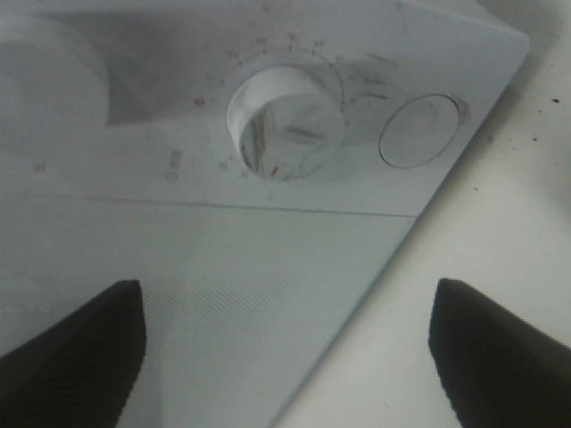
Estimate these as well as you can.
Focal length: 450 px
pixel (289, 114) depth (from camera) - 14.0 centimeters
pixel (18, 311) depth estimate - 18.7 centimeters
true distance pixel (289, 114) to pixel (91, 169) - 7.0 centimeters
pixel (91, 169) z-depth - 15.2 centimeters
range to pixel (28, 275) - 17.6 centimeters
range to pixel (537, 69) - 18.9 centimeters
